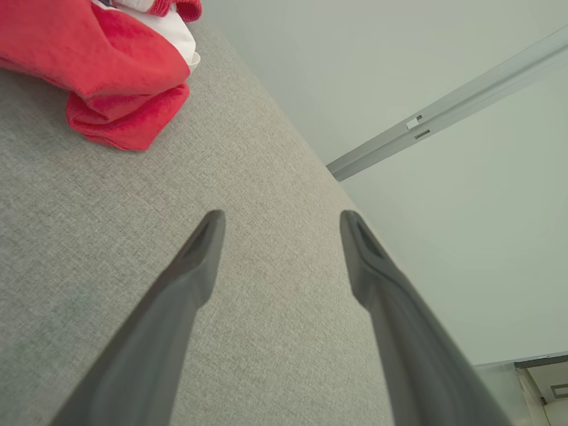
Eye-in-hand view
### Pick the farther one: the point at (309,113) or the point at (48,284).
the point at (309,113)

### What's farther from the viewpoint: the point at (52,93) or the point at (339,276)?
the point at (339,276)

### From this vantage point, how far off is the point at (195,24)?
11.2 inches

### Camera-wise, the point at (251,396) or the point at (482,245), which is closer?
the point at (251,396)

